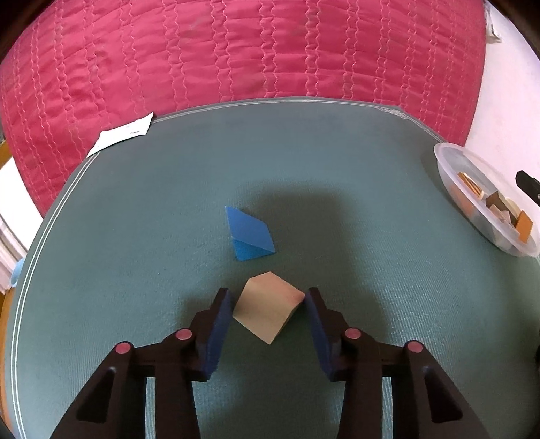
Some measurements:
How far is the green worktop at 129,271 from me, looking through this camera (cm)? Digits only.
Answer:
13.8
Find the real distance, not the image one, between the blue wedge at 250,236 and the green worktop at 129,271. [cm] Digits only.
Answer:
10.0
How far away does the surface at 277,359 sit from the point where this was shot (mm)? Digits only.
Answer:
99
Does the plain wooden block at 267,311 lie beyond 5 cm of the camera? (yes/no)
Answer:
yes
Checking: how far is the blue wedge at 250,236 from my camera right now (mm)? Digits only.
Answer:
139
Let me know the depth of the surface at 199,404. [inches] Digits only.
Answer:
3.1
